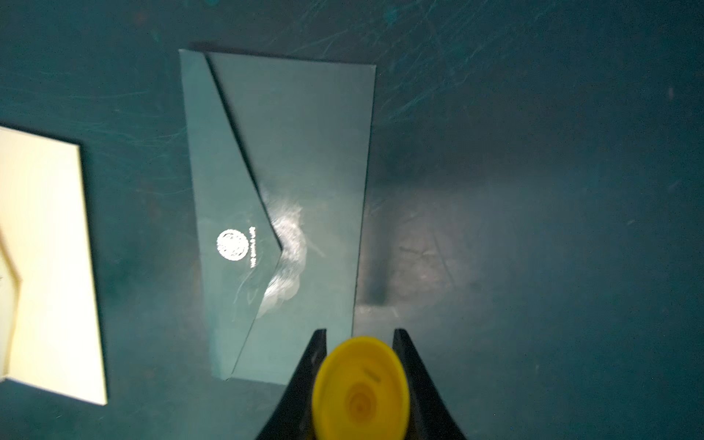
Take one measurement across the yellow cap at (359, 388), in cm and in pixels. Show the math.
Actual size ~ 2.5 cm
Endpoints: (313, 388), (408, 388)
Apparent size = 408 - 313 = 95 px
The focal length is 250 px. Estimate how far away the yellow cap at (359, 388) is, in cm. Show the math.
Depth = focal length * actual size / apparent size = 250 * 2.5 / 95 = 6.6 cm
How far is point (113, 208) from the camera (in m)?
0.174
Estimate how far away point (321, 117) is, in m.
0.145
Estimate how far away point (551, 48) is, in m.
0.127
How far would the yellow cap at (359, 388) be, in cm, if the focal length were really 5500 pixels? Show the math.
Depth = focal length * actual size / apparent size = 5500 * 2.5 / 95 = 144.7 cm
